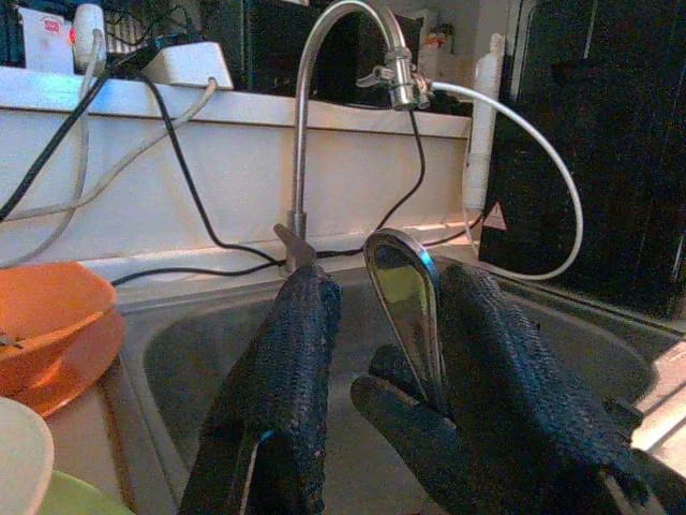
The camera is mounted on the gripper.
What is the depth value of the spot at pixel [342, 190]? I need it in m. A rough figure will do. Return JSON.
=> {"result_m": 0.68}
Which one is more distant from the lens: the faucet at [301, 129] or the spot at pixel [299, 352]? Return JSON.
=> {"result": "faucet at [301, 129]"}
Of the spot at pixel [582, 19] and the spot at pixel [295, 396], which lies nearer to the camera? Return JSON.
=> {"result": "spot at pixel [295, 396]"}
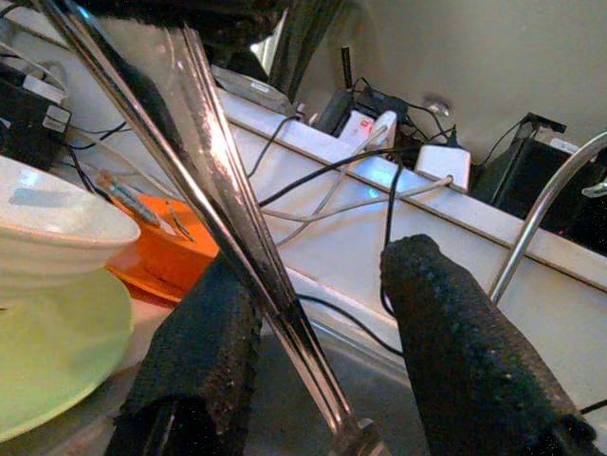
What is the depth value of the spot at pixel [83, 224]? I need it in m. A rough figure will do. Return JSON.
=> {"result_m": 0.26}
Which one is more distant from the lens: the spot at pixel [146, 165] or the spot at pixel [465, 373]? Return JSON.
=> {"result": "spot at pixel [146, 165]"}
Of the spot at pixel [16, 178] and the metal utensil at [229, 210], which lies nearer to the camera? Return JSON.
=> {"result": "metal utensil at [229, 210]"}
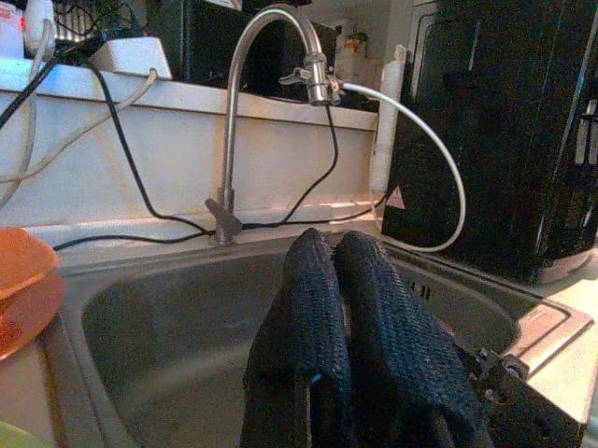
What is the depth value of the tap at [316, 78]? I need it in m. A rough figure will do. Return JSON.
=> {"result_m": 0.41}
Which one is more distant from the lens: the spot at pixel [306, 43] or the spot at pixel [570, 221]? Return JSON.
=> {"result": "spot at pixel [570, 221]"}
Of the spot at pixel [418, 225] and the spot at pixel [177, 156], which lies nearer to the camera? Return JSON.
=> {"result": "spot at pixel [177, 156]"}
